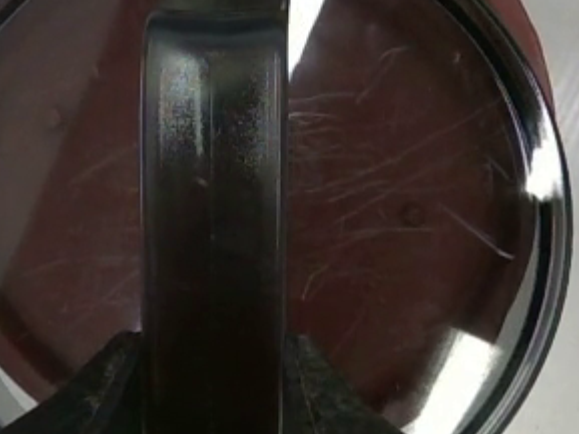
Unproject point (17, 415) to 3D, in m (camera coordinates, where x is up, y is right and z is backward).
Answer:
(-0.046, -0.063, -0.175)

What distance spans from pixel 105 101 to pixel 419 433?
0.335ft

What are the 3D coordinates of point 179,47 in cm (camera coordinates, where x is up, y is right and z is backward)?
(2.8, -1.8, -12.9)

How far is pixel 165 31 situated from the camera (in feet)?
0.429

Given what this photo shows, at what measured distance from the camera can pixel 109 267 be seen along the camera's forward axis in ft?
0.588

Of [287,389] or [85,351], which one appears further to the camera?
[85,351]

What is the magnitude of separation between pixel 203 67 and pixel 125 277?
67mm

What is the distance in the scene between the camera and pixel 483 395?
0.172m

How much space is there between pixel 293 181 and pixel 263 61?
4.7cm

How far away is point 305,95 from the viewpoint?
16.9 cm

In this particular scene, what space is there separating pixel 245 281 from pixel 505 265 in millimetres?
69

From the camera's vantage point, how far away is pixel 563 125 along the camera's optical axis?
339 millimetres

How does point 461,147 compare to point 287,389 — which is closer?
point 287,389

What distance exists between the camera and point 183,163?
129 millimetres

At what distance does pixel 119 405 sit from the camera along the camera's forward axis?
0.340 feet

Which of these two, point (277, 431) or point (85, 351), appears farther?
point (85, 351)

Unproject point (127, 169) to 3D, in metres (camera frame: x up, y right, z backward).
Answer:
(0.011, -0.037, -0.178)

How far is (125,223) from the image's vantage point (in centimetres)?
17.8

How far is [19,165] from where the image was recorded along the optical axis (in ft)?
0.570

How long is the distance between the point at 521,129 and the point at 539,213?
0.059 feet

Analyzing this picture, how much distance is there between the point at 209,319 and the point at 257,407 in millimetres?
17
